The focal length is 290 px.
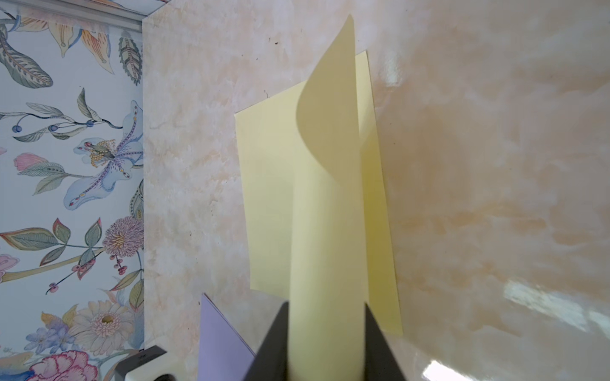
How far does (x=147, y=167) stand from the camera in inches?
24.50

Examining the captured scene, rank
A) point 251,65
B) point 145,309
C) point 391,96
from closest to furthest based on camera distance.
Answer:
point 391,96 < point 251,65 < point 145,309

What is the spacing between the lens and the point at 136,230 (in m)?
0.713

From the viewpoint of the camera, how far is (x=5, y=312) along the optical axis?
597 millimetres

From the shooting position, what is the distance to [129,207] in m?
0.693

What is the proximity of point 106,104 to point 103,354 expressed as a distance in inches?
20.94

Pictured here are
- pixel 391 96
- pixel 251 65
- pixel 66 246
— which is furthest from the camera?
pixel 66 246

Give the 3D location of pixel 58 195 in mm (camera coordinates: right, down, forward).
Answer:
(-486, 5, 606)

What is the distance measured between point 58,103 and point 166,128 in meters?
0.233

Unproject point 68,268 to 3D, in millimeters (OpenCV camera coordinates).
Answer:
(-487, 146, 647)

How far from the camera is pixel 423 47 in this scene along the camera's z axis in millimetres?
173

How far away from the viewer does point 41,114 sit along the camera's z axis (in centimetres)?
55.9

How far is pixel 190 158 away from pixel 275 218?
0.735ft

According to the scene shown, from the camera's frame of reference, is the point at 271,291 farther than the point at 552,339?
Yes

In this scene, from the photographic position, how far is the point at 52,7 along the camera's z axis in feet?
1.695

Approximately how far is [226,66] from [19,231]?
535mm

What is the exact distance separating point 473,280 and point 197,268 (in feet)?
1.330

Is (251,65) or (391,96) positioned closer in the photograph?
(391,96)

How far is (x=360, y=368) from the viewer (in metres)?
0.071

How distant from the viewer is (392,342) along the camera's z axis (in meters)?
0.215

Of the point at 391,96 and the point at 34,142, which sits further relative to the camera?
the point at 34,142

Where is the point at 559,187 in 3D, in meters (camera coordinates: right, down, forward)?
(0.126, -0.001, 0.132)

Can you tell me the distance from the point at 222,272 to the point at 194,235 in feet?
0.311
